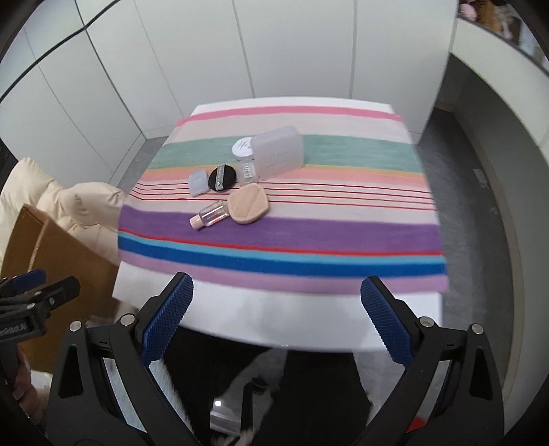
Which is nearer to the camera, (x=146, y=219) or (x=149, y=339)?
(x=149, y=339)

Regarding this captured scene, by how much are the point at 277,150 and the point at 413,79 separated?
97.0 cm

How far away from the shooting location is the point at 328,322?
0.25m

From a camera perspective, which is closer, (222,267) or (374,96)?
(222,267)

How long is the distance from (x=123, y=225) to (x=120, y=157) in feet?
3.99

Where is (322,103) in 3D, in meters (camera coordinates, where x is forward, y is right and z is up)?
(0.484, 0.135, 0.325)

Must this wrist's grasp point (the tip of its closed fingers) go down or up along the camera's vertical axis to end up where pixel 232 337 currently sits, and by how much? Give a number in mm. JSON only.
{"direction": "down", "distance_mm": 118}

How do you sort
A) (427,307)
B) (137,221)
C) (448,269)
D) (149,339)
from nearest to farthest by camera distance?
(149,339) < (427,307) < (137,221) < (448,269)

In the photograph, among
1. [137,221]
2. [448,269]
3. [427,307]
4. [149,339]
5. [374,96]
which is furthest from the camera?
[374,96]

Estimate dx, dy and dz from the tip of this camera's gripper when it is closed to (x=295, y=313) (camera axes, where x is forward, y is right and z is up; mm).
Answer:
(134, 31, -84)

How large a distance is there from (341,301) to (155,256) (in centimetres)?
30.4

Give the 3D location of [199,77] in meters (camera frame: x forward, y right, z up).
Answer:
(0.912, -0.410, 0.824)

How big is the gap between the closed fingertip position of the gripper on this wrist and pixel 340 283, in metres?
0.18

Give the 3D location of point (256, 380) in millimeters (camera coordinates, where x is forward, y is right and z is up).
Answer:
(588, -56, -551)

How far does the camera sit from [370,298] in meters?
0.10

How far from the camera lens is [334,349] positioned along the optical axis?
0.23m

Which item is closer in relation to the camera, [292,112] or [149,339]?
[149,339]

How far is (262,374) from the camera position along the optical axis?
0.60m

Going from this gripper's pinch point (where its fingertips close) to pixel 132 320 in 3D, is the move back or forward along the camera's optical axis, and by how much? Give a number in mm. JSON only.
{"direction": "back", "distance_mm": 63}

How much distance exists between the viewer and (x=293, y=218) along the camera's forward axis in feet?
1.08

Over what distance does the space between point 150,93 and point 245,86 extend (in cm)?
63.2

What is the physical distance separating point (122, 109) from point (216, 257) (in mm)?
1474

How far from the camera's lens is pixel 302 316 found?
26.0 cm

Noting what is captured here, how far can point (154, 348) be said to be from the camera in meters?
0.07

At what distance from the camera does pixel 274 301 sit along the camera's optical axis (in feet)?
0.90

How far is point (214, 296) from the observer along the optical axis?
284mm

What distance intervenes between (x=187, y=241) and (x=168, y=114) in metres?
1.25
